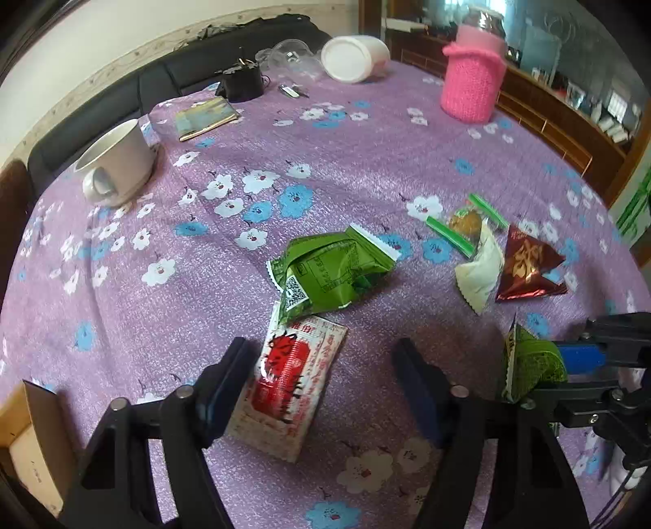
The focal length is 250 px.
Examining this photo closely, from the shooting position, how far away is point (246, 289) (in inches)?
5.31

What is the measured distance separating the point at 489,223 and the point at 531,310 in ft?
0.22

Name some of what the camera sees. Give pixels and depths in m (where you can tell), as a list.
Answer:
- tipped white tub (353, 57)
- purple flowered tablecloth (367, 163): 0.190 m
- white mug (118, 163)
- clear-wrapped cake (468, 224)
- cream packet (480, 269): 0.117 m
- dark red foil packet (529, 264): 0.112 m

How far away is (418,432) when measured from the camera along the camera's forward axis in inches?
3.80

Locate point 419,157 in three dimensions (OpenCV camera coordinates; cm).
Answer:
(8.8, -10.7, 19.8)

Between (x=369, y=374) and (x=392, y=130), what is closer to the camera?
(x=369, y=374)

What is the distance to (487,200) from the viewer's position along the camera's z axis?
173 mm

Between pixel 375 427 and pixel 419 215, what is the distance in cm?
13.5

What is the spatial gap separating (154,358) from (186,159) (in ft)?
0.57

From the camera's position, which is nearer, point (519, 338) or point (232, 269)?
point (519, 338)

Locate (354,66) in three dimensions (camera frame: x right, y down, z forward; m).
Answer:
(0.048, -0.313, 0.277)

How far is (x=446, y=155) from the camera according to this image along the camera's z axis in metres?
0.20

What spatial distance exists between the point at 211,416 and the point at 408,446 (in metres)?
0.09

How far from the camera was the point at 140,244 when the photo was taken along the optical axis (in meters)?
0.15

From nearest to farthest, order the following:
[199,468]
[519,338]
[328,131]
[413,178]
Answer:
[199,468] < [519,338] < [413,178] < [328,131]

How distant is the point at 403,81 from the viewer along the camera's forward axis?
1.045 feet

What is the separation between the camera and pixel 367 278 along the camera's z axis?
0.12 meters

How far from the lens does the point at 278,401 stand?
102 mm
